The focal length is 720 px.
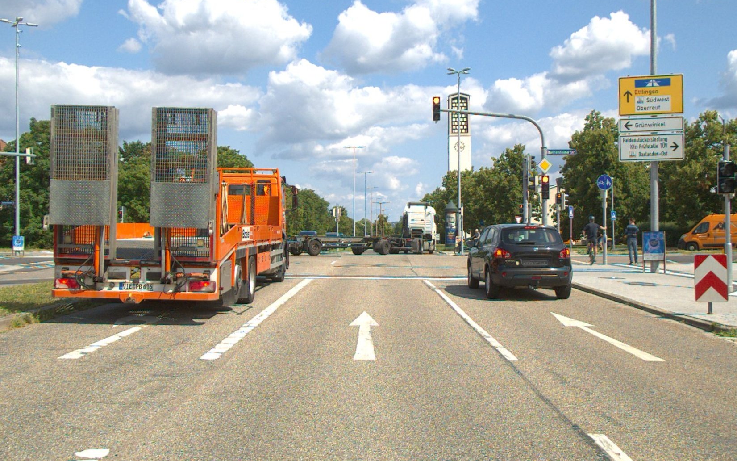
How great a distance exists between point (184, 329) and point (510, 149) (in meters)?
64.5

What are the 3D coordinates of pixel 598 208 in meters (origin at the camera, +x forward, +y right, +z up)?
(74.90, 23.93, 2.13)

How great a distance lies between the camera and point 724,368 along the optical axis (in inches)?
314

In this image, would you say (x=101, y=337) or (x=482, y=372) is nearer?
(x=482, y=372)

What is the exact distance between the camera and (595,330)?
1080cm

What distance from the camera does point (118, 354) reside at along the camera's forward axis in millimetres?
8641

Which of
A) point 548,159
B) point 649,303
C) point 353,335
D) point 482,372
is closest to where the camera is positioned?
point 482,372

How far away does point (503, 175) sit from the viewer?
7155 centimetres

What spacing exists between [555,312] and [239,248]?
19.0 feet

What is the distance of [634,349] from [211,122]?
668 cm

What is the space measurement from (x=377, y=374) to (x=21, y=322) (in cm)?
617

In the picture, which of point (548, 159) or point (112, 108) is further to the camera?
point (548, 159)

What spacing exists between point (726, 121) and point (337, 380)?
55606 mm

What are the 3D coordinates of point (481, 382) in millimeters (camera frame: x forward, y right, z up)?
(7152, 1121, -1433)

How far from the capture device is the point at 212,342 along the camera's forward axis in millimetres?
9658

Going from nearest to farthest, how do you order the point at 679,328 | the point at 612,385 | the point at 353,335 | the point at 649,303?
the point at 612,385 < the point at 353,335 < the point at 679,328 < the point at 649,303

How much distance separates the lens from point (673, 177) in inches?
2109

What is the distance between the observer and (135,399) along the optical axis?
6.38 m

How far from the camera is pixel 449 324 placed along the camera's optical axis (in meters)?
11.3

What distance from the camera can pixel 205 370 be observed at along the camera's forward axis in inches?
306

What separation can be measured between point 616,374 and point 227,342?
195 inches

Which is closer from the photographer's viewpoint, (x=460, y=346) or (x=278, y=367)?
(x=278, y=367)

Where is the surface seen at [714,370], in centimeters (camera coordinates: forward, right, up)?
(781, 376, -145)
